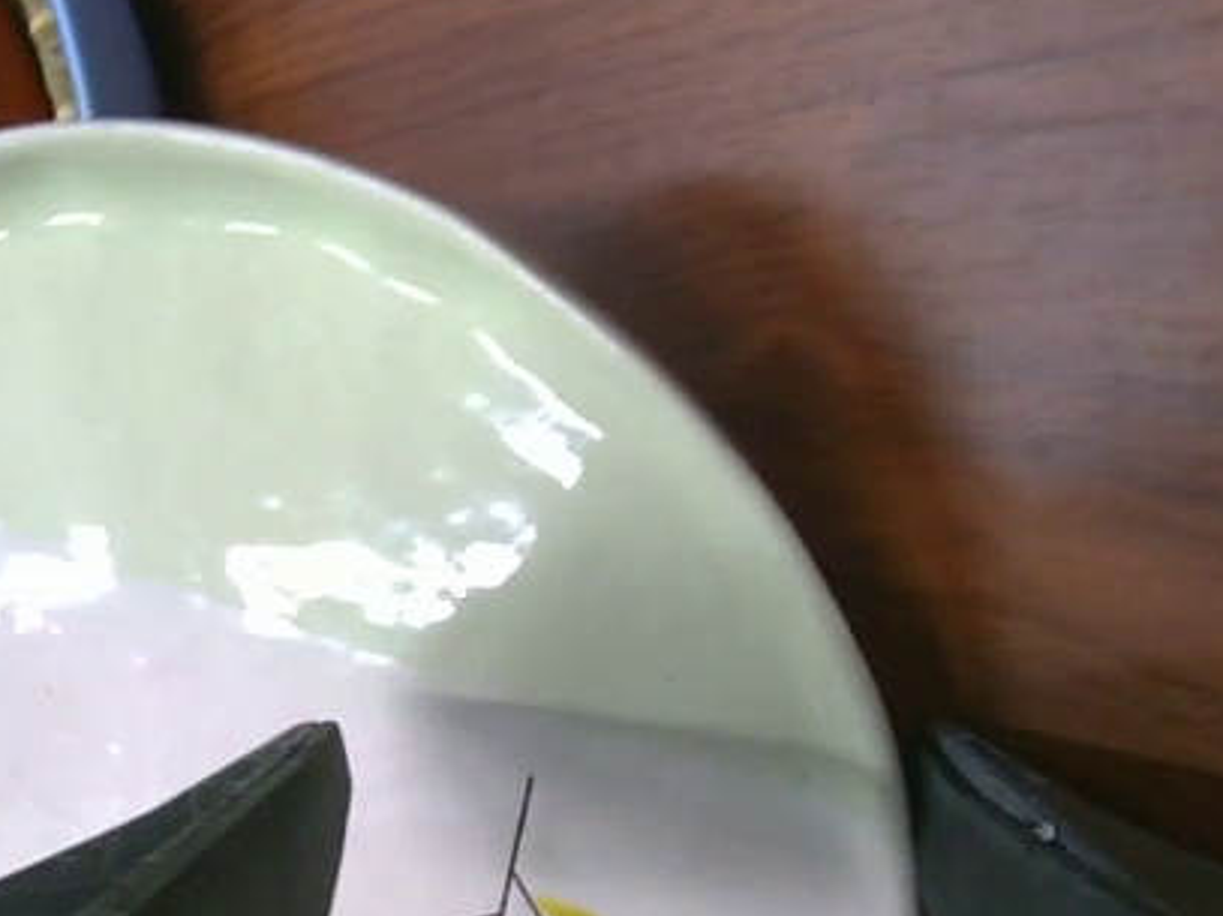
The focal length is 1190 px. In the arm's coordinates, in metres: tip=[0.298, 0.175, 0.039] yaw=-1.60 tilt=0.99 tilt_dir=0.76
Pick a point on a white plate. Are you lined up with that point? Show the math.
White plate: at (112, 451)
Where the gripper would land if it went straight down: (627, 745)
Error right in the image ≈ -0.068 m
Error up in the image ≈ 0.034 m
Image right, in the arm's axes = (cos(yaw), sin(yaw)) = (cos(-1.60), sin(-1.60)) = (-0.029, -1.000)
Image up, in the arm's axes = (-sin(yaw), cos(yaw)) = (1.000, -0.029)
Move = error right * image right + error up * image up = -0.068 * (-0.029, -1.000) + 0.034 * (1.000, -0.029) = (0.036, 0.067) m
New position = tip + move = (0.298, 0.175) + (0.036, 0.067) = (0.334, 0.242) m
Length of the move = sqrt(0.036^2 + 0.067^2) = 0.076 m
Lined up (within 0.02 m)? 0.076 >= 0.02, so no
